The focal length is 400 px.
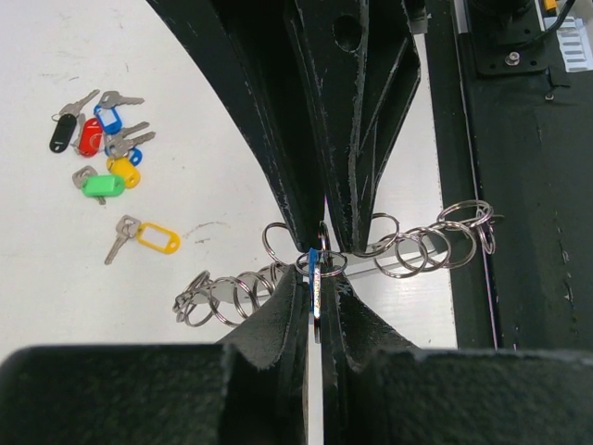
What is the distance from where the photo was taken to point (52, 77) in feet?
1.645

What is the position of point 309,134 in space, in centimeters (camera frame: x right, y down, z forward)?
(0.5, -3.3, 15.3)

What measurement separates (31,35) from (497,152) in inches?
22.65

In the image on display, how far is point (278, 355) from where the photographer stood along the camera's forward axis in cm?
6.9

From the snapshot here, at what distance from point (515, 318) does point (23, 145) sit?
545 millimetres

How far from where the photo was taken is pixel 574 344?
0.310 m

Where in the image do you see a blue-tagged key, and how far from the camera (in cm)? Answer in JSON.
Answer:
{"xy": [314, 269], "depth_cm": 13.2}

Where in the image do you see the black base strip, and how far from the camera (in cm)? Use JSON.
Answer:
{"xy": [529, 232], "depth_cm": 34.4}

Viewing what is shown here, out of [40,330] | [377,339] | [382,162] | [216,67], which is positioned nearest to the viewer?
[377,339]

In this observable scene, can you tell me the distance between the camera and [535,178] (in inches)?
14.08

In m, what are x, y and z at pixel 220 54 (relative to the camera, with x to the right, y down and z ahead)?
(-0.022, -0.049, 0.120)

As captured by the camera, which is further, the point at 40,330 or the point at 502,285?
the point at 40,330

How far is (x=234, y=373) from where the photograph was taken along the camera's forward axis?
0.033 m

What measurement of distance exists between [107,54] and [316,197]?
1.492ft

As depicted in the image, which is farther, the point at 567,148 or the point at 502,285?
the point at 567,148

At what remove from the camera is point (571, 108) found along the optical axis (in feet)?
1.218

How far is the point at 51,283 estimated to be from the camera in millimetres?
416

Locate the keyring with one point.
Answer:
[390,264]

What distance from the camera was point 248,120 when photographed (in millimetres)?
132

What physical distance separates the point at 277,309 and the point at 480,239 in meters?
0.305
